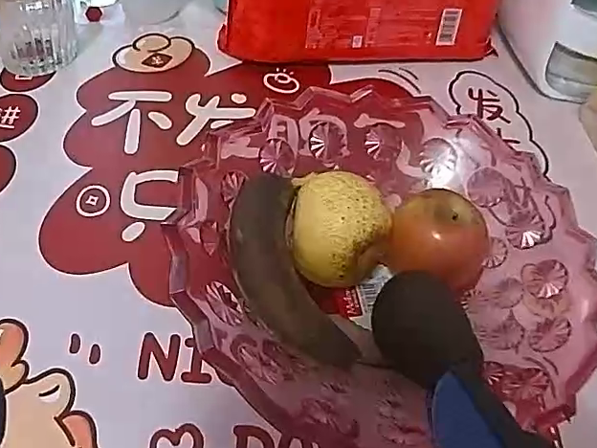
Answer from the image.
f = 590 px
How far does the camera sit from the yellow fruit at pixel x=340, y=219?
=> approximately 33.2 centimetres
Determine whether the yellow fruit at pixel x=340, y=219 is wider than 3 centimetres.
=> yes
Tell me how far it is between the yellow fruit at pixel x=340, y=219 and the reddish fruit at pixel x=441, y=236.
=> approximately 6.9 centimetres
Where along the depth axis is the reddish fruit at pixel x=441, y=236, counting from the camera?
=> approximately 34.1 centimetres
